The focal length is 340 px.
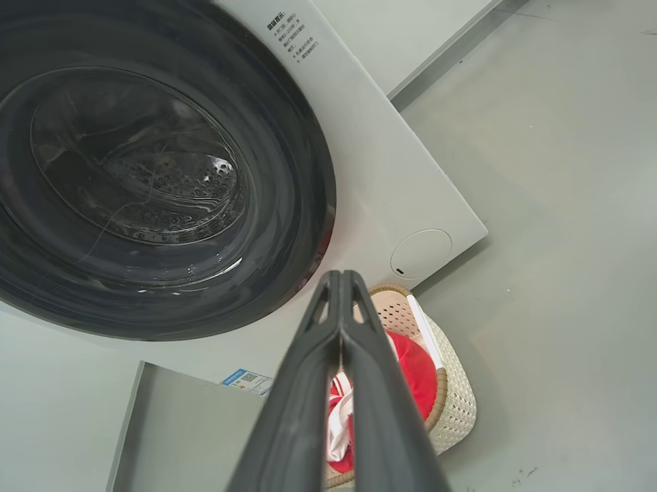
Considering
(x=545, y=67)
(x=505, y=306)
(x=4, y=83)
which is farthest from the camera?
(x=545, y=67)

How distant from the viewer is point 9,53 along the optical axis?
33.7 centimetres

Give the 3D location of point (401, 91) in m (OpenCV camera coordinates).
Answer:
(0.230, -0.486, 1.079)

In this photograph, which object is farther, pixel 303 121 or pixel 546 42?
pixel 546 42

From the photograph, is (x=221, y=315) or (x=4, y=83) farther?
(x=221, y=315)

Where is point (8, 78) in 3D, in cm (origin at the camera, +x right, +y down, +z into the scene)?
(-31.9, -16.8, 35.4)

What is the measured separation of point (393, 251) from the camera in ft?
1.83

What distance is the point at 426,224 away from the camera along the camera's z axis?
0.54 m

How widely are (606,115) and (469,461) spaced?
0.63 metres

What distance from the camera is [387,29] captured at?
923 millimetres

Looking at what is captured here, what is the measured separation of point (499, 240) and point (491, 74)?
0.56 m

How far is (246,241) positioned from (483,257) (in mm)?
413

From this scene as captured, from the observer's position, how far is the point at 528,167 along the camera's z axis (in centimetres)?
63.1

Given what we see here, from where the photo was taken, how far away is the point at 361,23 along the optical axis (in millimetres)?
909

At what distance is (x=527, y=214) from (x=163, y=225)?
0.61 meters

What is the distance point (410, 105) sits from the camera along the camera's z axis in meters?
1.12

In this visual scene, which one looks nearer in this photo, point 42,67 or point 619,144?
point 42,67

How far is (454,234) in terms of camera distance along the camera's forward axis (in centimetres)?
55.9

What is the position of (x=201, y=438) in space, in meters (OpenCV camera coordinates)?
(-0.361, 0.546, 0.931)

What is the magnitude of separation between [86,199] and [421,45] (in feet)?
2.97

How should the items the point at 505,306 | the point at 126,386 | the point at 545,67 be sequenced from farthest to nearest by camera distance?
the point at 126,386 > the point at 545,67 > the point at 505,306

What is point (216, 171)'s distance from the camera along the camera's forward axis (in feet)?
1.64

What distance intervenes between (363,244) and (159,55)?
1.128 ft
